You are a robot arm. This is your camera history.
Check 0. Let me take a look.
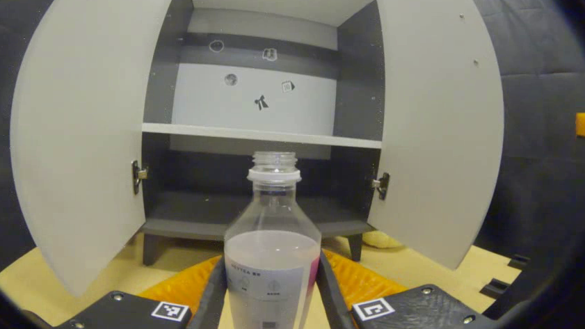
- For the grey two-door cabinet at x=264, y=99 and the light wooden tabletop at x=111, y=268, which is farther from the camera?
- The grey two-door cabinet
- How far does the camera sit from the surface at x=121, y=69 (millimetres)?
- 198 millimetres
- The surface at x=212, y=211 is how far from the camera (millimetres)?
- 448 millimetres
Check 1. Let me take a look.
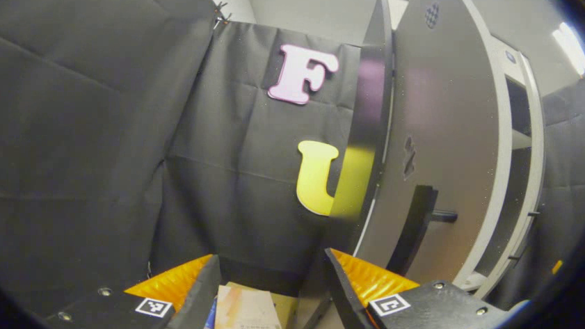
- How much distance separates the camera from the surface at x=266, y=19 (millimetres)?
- 2162 millimetres
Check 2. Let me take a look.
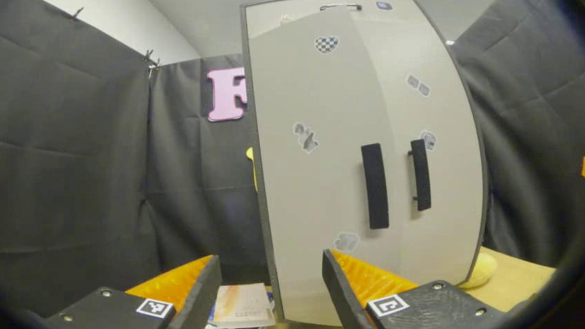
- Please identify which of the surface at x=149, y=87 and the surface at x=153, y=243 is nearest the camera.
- The surface at x=153, y=243
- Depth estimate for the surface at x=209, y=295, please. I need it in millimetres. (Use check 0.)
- 94 millimetres
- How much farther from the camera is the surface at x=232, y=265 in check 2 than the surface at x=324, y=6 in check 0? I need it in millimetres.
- 281 millimetres
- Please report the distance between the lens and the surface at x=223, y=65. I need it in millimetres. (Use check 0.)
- 573 millimetres
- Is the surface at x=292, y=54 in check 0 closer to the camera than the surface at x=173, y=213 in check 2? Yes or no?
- Yes
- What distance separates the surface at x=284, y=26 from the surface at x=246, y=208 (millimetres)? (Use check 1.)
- 2593 millimetres
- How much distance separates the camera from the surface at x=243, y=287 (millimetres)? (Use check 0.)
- 115 millimetres
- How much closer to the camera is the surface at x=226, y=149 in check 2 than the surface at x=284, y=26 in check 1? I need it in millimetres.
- 1433 millimetres
